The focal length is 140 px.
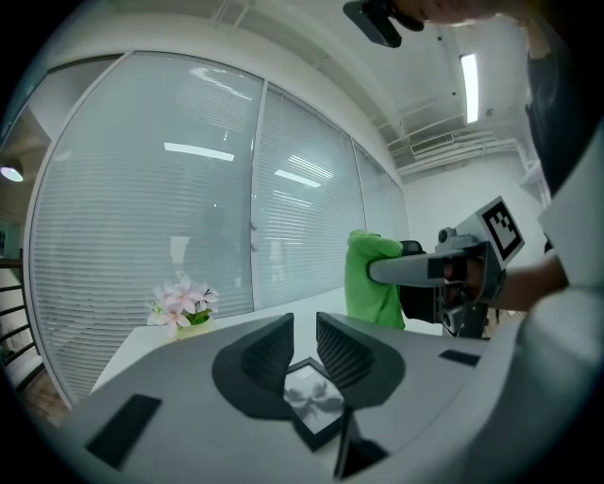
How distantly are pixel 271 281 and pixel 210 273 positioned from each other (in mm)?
261

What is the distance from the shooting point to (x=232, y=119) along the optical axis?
22.31 inches

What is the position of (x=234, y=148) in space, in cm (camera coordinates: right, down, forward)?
(-32.8, -45.0, 57.5)

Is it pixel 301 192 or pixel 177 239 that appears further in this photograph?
pixel 301 192

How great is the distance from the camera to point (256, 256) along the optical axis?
1.967 ft

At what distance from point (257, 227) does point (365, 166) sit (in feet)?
4.799

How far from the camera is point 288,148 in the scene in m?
0.779

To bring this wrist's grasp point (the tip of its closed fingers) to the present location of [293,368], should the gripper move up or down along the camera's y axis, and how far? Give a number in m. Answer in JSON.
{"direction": "down", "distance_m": 0.178}

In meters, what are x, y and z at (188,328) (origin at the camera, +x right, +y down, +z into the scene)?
(-0.251, 0.190, 0.234)

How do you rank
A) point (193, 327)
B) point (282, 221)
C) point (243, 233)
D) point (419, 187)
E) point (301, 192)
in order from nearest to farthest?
1. point (193, 327)
2. point (243, 233)
3. point (282, 221)
4. point (301, 192)
5. point (419, 187)

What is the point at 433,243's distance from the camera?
2016 mm

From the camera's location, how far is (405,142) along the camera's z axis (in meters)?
2.056

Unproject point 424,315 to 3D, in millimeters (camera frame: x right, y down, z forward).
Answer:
(158, 95, 140)

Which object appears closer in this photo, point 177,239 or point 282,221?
point 177,239

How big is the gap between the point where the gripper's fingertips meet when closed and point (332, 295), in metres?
0.694

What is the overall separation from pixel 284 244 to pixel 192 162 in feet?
1.829

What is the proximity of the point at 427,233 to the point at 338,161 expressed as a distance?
7.484ft

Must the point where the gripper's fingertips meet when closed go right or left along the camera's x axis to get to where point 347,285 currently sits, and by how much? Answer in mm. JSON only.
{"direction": "right", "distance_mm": 47}

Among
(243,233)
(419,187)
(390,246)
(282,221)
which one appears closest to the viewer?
(390,246)

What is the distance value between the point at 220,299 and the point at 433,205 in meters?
3.292

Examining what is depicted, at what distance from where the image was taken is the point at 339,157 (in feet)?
3.653

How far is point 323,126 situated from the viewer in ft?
3.447

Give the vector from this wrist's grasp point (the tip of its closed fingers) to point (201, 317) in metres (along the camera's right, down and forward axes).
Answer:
(-0.238, 0.117, 0.152)

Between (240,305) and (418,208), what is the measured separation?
3.152m

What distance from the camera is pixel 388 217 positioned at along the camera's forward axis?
1.660 meters

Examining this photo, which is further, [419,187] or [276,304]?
[419,187]

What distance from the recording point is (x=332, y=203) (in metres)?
0.962
